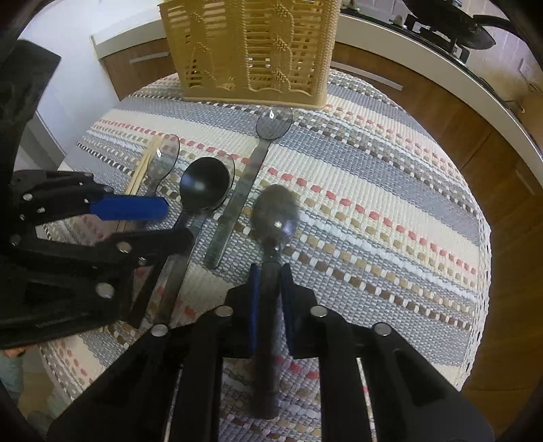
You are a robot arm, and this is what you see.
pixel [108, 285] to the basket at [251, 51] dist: 22.0 centimeters
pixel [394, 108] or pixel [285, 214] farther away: pixel [394, 108]
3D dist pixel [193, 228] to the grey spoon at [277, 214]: 6.3 centimeters
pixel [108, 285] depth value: 6.2 centimeters
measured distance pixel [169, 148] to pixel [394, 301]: 24.4 centimeters
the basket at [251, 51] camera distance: 15.6 centimeters
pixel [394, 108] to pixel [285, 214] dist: 23.4 centimeters
